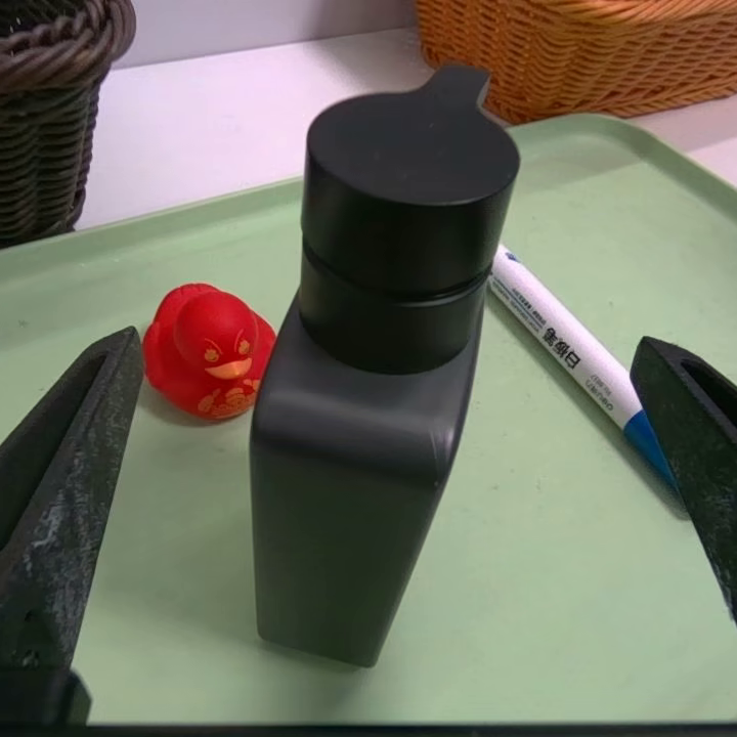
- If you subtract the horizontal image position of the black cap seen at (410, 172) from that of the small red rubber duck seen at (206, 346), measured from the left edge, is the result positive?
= no
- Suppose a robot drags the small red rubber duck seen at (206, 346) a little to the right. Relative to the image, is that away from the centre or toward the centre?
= toward the centre
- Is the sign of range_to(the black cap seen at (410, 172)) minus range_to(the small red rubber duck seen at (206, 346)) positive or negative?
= negative
